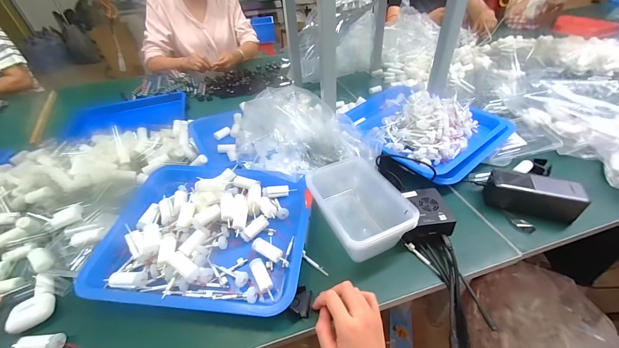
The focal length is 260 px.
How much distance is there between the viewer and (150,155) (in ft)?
1.902

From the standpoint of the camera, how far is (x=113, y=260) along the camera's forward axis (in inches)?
16.52

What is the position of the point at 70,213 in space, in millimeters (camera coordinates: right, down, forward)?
(-434, 73, 472)

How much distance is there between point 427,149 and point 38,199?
30.03 inches

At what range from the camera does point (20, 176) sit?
1.746ft

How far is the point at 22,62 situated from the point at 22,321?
124.6cm

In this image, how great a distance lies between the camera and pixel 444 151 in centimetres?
50.3

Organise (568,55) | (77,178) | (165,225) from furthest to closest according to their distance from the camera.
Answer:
(568,55)
(77,178)
(165,225)

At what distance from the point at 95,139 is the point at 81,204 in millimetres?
200

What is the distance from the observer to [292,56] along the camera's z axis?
853mm

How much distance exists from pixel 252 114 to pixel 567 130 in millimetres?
673

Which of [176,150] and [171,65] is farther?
[171,65]

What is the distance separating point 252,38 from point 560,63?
3.941 ft

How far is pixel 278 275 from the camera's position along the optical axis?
1.285 ft

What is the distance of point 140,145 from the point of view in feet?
1.929

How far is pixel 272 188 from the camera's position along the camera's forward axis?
0.492m

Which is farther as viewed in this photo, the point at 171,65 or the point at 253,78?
the point at 171,65

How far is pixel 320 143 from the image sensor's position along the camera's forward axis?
601 mm

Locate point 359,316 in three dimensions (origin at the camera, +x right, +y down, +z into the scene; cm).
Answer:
(6.0, 17.2, 31.3)

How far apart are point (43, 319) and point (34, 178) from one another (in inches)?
12.77

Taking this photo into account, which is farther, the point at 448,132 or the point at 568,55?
the point at 568,55

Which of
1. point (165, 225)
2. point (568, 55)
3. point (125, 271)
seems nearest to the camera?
point (125, 271)

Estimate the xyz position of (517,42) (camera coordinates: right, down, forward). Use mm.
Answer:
(779, -496, 975)
